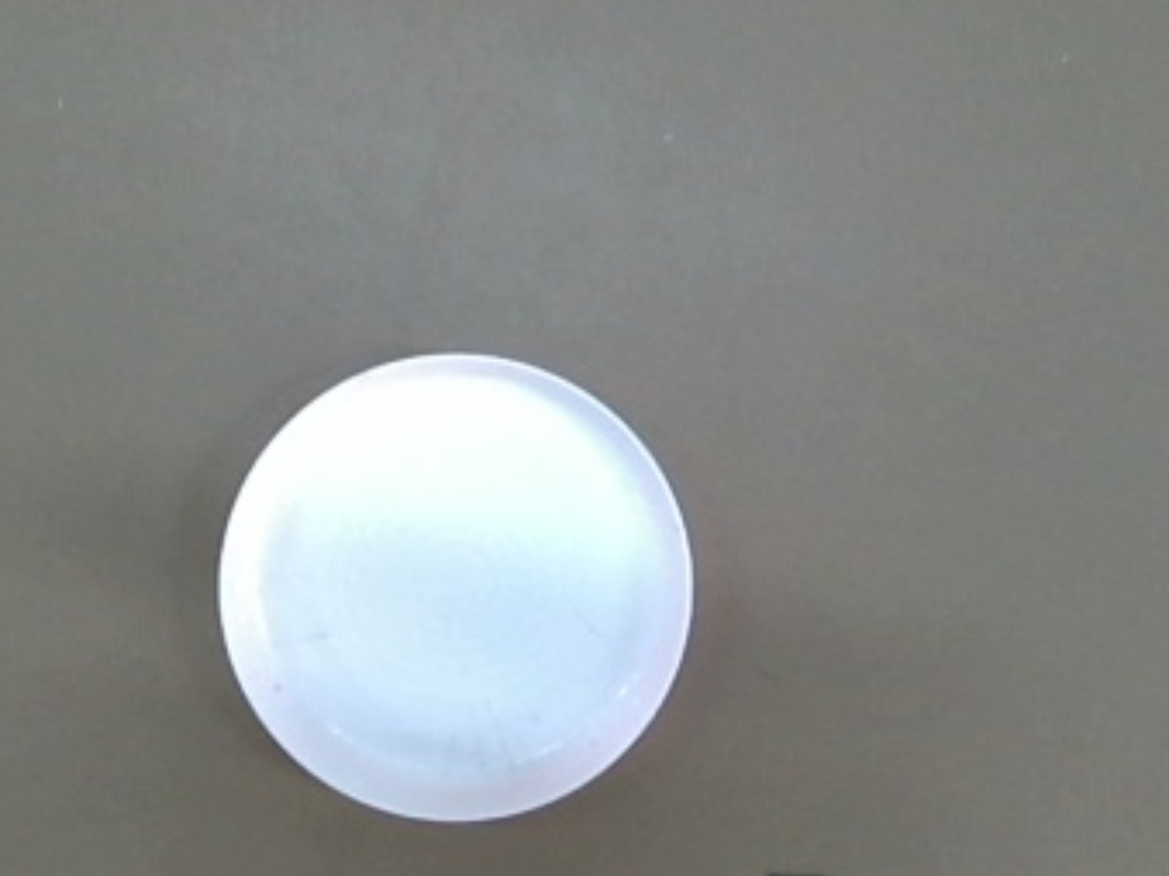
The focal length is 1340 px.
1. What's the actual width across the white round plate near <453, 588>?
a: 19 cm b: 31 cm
a
